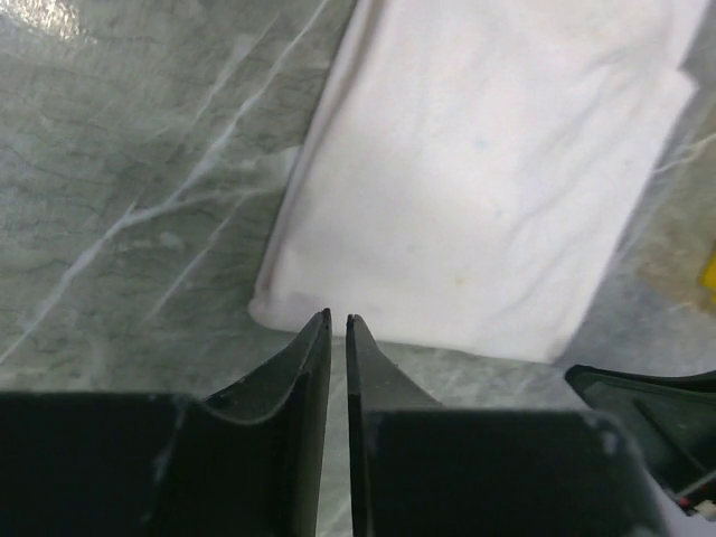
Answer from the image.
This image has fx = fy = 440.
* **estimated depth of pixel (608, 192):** 279 millimeters.
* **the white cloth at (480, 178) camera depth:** 214 millimeters.
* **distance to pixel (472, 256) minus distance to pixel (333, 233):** 35 millimeters.
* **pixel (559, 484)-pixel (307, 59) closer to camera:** Pixel (559, 484).
